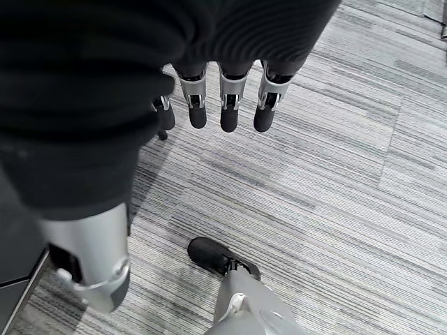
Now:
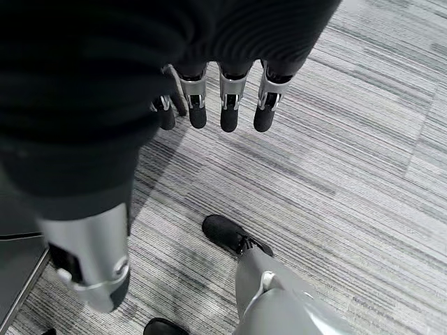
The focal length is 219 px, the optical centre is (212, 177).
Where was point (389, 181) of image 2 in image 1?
[364, 193]
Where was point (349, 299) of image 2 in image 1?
[336, 311]
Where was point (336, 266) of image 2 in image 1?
[322, 279]
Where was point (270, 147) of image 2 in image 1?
[251, 166]
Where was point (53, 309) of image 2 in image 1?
out of view
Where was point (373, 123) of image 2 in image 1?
[345, 138]
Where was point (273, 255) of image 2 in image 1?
[260, 274]
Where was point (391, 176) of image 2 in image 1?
[366, 188]
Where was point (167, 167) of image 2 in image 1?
[149, 192]
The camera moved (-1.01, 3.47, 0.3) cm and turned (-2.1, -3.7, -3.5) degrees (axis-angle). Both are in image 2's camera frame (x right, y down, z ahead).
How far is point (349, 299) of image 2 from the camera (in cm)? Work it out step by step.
Same point in image 1: (336, 311)
Lens distortion: small
Corrected for the turn = (336, 311) rotated by (2.1, 3.7, 3.5) degrees = (344, 313)
Disparity in y = 313 - 299 = 14 px
Pixels from centre = 313 - 177 = 136 px
Depth = (focal length × move down - pixels from centre × move ahead) / disparity = (219 × 3.47 - 136 × 0.3) / 14 = (759.93 - 40.8) / 14 = 719.13 / 14 = 51.4 cm
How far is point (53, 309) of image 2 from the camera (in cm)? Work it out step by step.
Same point in image 1: out of view, so can't triangulate
Depth ≈ 54.2 cm
